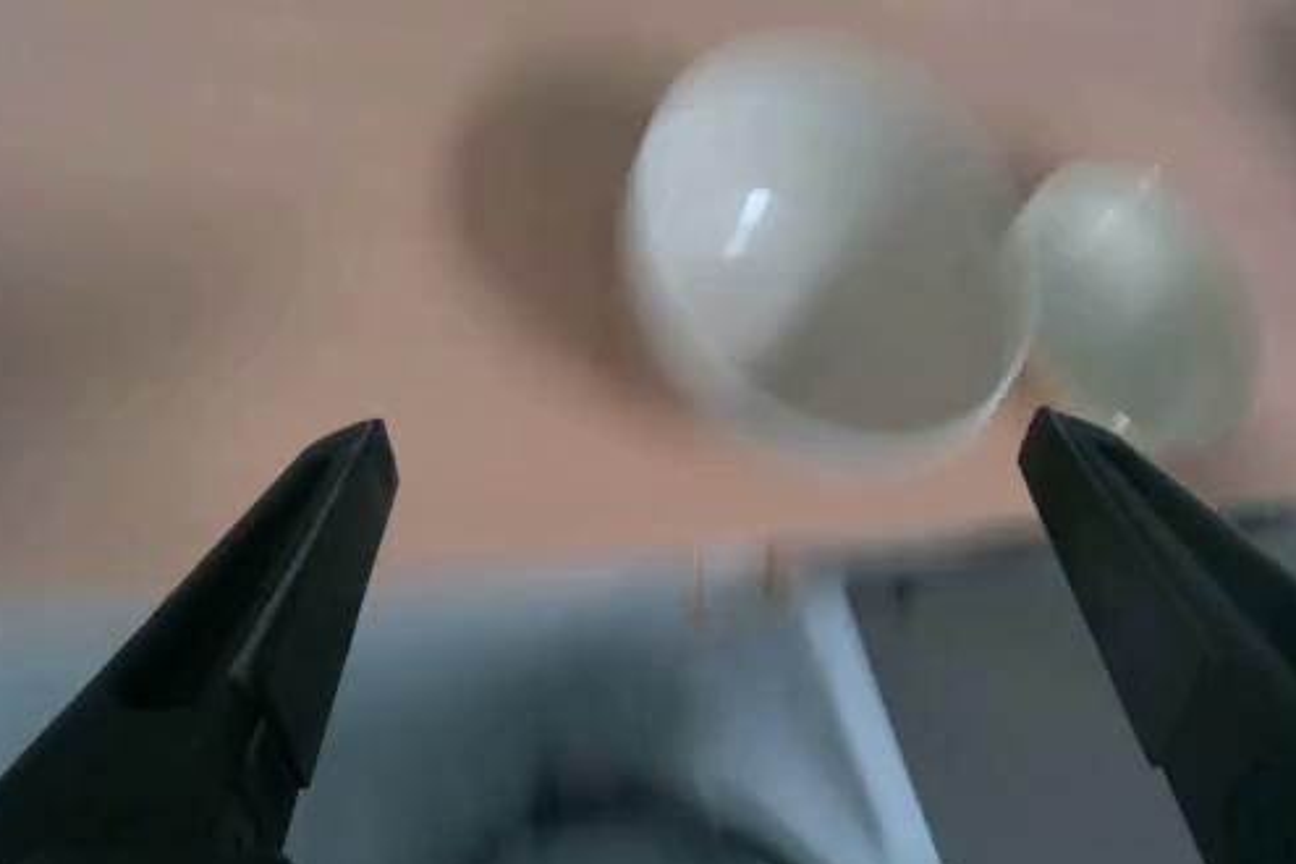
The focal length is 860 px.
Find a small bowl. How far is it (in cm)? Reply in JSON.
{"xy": [1142, 357], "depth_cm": 41.3}
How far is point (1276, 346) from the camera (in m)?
0.45
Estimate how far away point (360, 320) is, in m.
0.29
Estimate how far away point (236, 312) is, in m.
0.28
